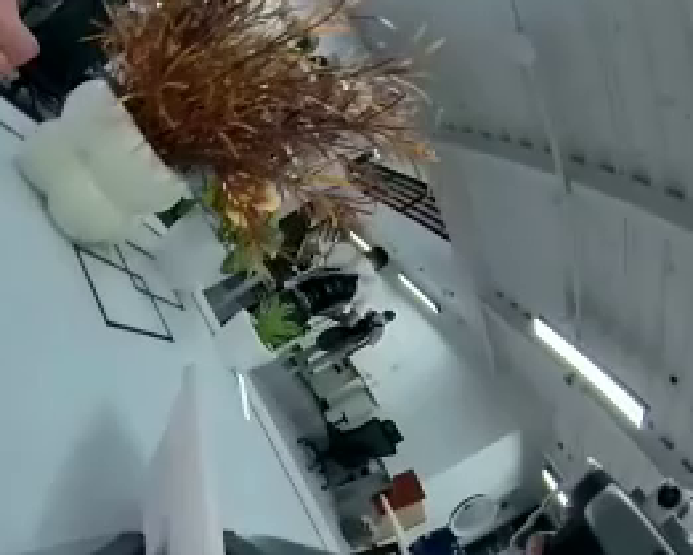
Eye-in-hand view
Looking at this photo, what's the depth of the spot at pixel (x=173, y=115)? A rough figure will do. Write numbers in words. Twenty centimetres.
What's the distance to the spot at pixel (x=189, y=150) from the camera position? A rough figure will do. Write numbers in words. Twenty-two centimetres.
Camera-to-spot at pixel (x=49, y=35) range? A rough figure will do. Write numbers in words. One hundred eighty centimetres.
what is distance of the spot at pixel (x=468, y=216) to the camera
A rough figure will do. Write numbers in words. Four hundred thirty-two centimetres.
